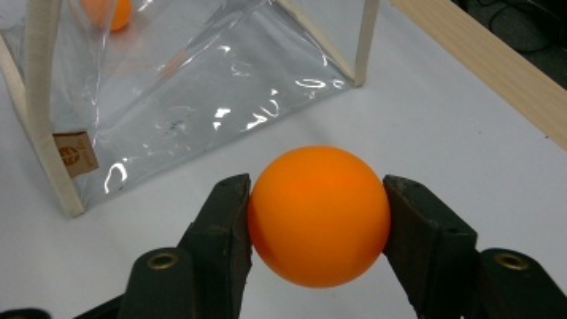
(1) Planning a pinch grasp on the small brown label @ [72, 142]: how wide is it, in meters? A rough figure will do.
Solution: Approximately 0.02 m
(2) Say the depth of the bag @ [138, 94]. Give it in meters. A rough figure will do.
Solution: Approximately 0.28 m
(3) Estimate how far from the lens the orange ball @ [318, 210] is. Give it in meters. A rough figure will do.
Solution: Approximately 0.07 m
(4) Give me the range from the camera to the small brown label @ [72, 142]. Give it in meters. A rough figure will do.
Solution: Approximately 0.20 m
